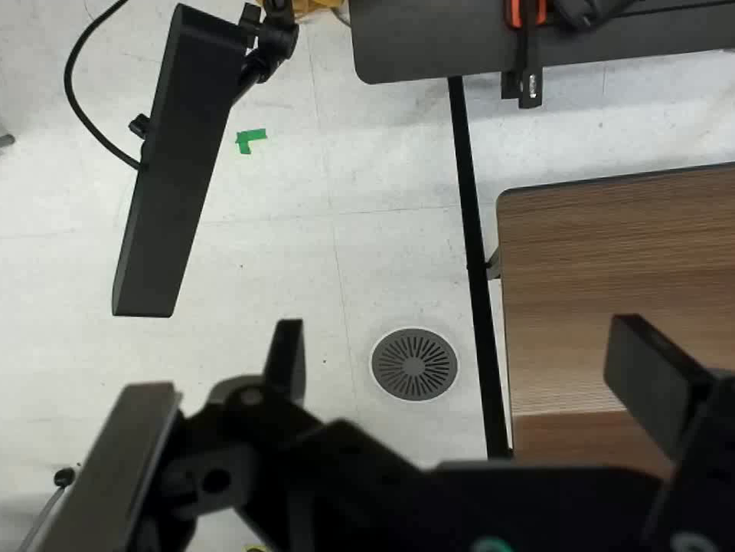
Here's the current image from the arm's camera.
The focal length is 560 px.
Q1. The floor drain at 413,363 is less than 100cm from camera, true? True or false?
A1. False

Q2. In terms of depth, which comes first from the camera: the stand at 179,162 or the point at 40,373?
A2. The stand at 179,162 sits closer.

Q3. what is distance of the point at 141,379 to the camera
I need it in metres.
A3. Somewhere near 1.734m.

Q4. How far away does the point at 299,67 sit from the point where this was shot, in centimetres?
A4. The camera is 130.4cm from the point at 299,67.

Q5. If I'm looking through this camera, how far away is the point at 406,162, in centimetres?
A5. The point at 406,162 sits about 137.9cm away.

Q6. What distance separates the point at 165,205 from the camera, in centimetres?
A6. The point at 165,205 sits about 30.0cm away.

